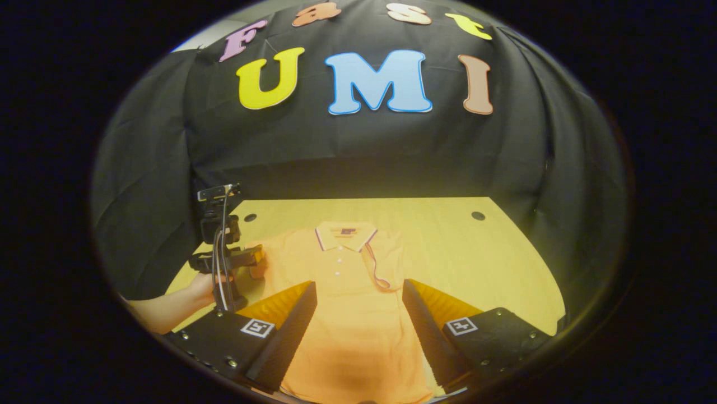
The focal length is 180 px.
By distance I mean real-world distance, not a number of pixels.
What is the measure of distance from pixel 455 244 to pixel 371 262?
0.240 metres

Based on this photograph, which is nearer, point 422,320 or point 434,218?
point 422,320

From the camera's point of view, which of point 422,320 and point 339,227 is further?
point 339,227

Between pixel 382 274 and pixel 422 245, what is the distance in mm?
156

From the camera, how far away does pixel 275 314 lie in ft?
0.283

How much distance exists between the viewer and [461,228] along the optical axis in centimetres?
48.1

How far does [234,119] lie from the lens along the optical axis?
0.531 meters

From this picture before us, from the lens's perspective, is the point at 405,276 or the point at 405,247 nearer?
the point at 405,276

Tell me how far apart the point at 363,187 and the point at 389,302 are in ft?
1.534

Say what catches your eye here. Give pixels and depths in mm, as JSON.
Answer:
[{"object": "pale wooden counter", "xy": [476, 252], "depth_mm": 388}]

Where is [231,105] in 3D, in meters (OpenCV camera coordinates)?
(-0.552, -0.497, 0.493)

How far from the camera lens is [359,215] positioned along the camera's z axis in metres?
0.577

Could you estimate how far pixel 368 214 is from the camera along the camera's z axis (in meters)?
0.581

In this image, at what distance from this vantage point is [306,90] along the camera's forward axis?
47.8 cm

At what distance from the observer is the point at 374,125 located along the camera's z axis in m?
0.539

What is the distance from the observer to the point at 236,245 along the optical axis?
44.4 centimetres

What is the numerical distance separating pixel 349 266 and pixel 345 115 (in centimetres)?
51.9

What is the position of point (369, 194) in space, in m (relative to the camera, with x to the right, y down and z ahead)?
(0.041, -0.054, 0.677)
